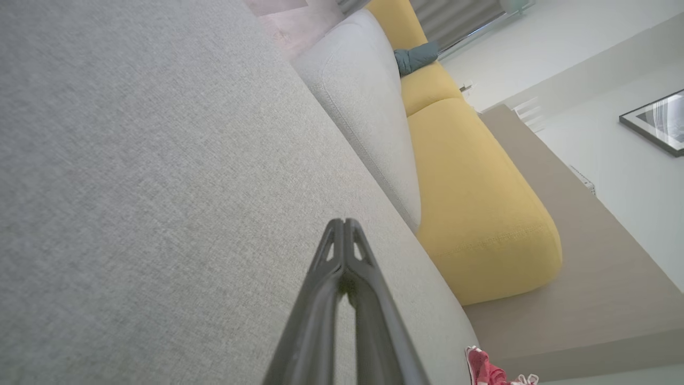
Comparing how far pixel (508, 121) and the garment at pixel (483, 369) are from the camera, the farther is pixel (508, 121).
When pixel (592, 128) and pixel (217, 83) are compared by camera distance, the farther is pixel (592, 128).
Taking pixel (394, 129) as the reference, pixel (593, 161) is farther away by 52 centimeters.
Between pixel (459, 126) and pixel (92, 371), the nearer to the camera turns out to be pixel (92, 371).
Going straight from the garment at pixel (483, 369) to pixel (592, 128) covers 179 centimeters.
